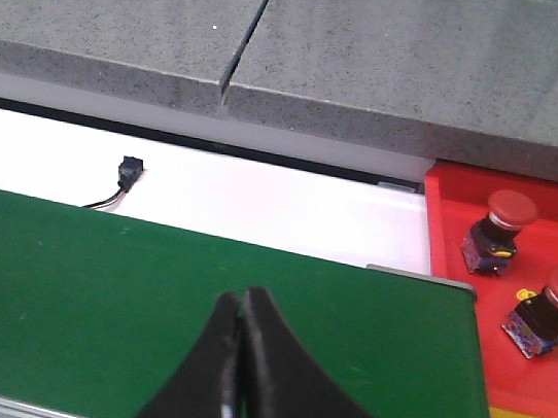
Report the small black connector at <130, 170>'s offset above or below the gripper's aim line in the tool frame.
Down by 89 millimetres.
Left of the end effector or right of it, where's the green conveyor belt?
Left.
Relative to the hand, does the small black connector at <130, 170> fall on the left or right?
Left.
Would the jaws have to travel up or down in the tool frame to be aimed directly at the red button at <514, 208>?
Down.
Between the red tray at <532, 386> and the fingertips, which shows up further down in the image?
The red tray at <532, 386>.
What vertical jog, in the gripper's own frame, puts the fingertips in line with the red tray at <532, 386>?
Down by 200 millimetres.
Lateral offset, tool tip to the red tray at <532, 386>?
Right by 217 millimetres.
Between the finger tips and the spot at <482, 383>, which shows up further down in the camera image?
The spot at <482, 383>.
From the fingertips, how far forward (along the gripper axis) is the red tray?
212 millimetres.
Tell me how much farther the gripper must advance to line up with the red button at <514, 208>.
286 millimetres.
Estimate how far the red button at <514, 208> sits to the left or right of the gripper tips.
Right by 218 millimetres.
